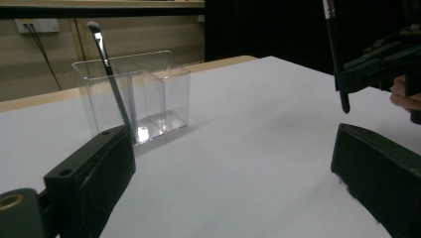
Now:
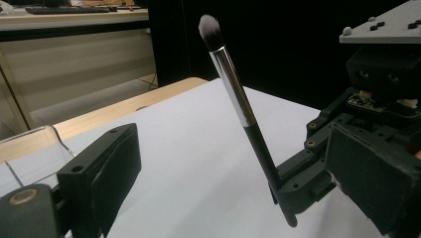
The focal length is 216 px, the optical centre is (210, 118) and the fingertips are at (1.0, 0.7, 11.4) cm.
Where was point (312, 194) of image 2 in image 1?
[365, 77]
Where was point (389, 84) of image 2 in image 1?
out of view
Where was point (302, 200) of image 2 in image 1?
[357, 82]
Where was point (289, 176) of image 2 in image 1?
[350, 67]
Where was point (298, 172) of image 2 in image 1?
[356, 65]
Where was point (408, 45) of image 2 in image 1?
out of view
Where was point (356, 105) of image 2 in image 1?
[407, 33]
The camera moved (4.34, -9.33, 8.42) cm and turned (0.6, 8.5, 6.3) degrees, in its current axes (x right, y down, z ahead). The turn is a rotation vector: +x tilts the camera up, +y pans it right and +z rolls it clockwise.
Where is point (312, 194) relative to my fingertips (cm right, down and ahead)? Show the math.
Same point in image 1: (365, 77)
Lens distortion: small
Without the rotation = (365, 77) rotated by (-0.6, -8.5, -6.3) degrees = (316, 69)
Shift in y = 69 - 194 = -125 px
Pixels from centre = 69 - 118 = -49 px
Depth = (focal length · move down - pixels from centre · move ahead) / shift = (216 · (-9.33) - (-49) · 8.42) / (-125) = (-2015.28 - (-412.58)) / (-125) = -1602.7 / (-125) = 12.8 cm
Right of the camera = (x - centre x) · depth / focal length = (312 - 210) · 12.8 / 216 = 6.0 cm
Down from the camera = (y - centre y) · depth / focal length = (194 - 118) · 12.8 / 216 = 4.5 cm
Offset = (right, down, depth) - fingertips = (6.0, 4.5, 12.8) - (1.0, 0.7, 11.4) = (5.0, 3.8, 1.4) cm
If I closed now, would that point be between the fingertips? no
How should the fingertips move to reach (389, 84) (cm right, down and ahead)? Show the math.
Same point in image 1: out of view, so can't triangulate
Depth ≈ 14.5 cm
Right of the camera = (x - centre x) · depth / focal length = (389 - 210) · 14.5 / 216 = 12.0 cm
Down from the camera = (y - centre y) · depth / focal length = (84 - 118) · 14.5 / 216 = -2.3 cm
Offset = (right, down, depth) - fingertips = (12.0, -2.3, 14.5) - (1.0, 0.7, 11.4) = (11.0, -3.0, 3.1) cm
If I closed now, would that point be between the fingertips? no
